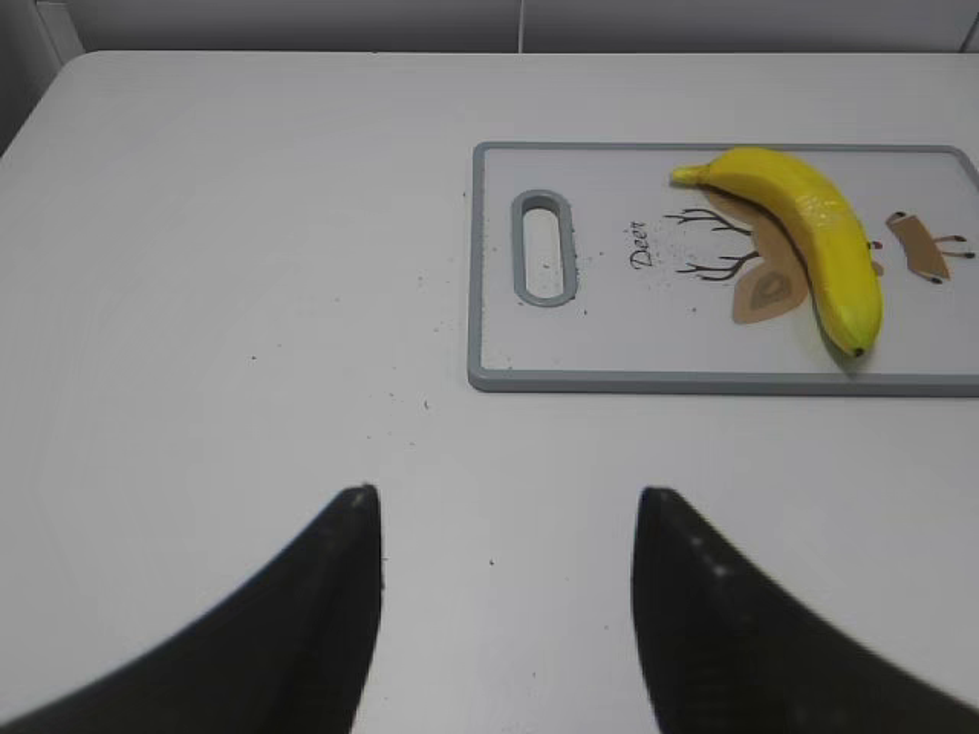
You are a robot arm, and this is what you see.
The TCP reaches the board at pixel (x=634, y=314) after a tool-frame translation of 8 cm right, 7 cm down and 33 cm forward.
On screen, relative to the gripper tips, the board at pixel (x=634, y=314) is higher.
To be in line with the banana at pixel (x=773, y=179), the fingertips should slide 18 cm right.
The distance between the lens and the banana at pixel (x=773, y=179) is 49 cm.
